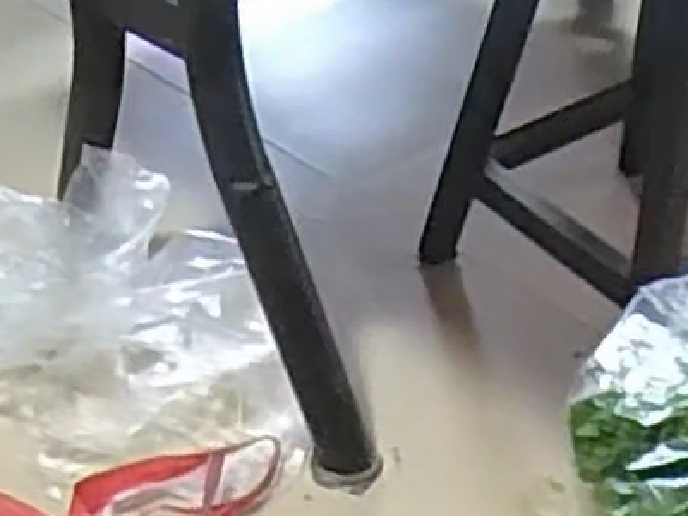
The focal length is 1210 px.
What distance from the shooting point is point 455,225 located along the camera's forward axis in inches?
47.61

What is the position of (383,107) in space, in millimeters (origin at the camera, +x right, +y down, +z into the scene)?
(48, -182, 1463)

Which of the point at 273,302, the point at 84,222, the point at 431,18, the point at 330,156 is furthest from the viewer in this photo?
the point at 431,18

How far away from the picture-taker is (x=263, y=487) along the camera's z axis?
102.2cm

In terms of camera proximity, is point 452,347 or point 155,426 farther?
point 452,347

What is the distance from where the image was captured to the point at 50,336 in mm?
1107

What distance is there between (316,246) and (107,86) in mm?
290

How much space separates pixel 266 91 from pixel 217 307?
20.28 inches

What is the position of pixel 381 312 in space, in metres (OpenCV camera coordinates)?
(0.036, 0.053, 1.174)

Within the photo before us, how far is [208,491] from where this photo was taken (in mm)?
1007

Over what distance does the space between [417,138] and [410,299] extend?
0.277 metres

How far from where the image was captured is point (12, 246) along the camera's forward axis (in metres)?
1.177

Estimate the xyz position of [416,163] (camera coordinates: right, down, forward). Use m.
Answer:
(0.081, -0.106, 1.360)

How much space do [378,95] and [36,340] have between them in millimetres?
576

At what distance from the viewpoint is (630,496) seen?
78.1cm

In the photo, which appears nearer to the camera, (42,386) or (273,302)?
(273,302)

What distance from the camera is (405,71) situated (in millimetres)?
1571

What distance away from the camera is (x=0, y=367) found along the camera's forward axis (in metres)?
1.106

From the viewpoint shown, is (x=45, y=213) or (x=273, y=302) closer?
(x=273, y=302)

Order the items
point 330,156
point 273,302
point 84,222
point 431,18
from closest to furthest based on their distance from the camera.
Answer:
point 273,302 < point 84,222 < point 330,156 < point 431,18

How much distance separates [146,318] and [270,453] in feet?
0.584

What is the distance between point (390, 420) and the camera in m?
1.075

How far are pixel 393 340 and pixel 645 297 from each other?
368 mm
